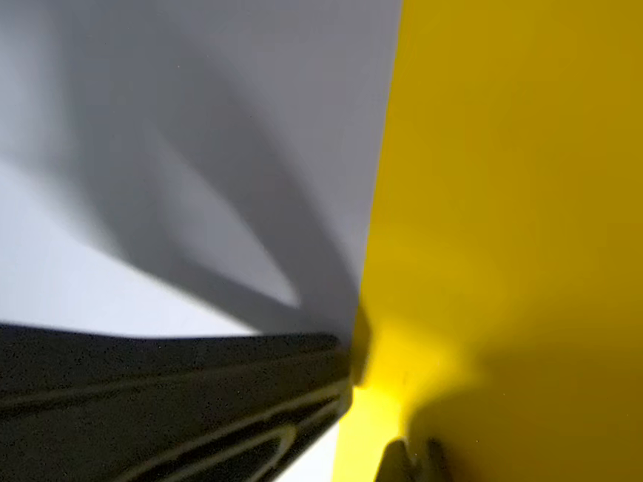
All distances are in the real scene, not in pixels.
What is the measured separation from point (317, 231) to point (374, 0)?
0.132 ft

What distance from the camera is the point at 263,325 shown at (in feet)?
0.380

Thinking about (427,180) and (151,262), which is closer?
(427,180)

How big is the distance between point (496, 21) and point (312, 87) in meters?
0.033

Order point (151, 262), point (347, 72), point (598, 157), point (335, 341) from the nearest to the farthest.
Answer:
point (598, 157)
point (347, 72)
point (335, 341)
point (151, 262)

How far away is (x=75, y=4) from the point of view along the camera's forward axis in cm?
11.1

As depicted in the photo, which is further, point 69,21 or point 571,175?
point 69,21

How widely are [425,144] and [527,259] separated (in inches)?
0.83

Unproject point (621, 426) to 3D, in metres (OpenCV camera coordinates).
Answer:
(0.042, 0.024, 0.065)

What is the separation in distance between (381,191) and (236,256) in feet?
0.143

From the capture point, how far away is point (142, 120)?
0.371 feet

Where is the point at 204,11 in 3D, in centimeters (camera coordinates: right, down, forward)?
(-1.9, -3.7, 8.8)

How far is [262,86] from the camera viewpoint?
0.087m

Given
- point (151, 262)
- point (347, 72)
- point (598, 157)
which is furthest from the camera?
point (151, 262)

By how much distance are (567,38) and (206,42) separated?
63 mm

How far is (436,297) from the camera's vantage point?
0.079 metres

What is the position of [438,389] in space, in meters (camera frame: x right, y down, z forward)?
(0.020, 0.023, 0.085)

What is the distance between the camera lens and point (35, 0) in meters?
0.120

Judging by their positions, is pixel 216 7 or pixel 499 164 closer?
pixel 499 164

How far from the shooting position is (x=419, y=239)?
0.077m

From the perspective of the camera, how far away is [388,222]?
8.0cm

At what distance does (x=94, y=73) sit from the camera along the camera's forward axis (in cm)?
11.7

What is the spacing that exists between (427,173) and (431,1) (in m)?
0.022
